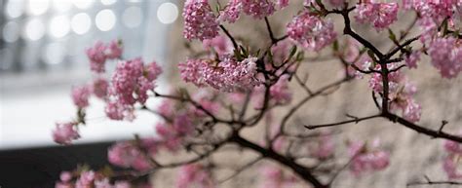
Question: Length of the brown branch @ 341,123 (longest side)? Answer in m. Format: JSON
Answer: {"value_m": 0.08}

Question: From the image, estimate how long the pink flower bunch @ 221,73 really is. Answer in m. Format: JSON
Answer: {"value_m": 0.08}

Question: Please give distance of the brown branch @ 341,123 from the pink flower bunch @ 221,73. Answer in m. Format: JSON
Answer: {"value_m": 0.17}

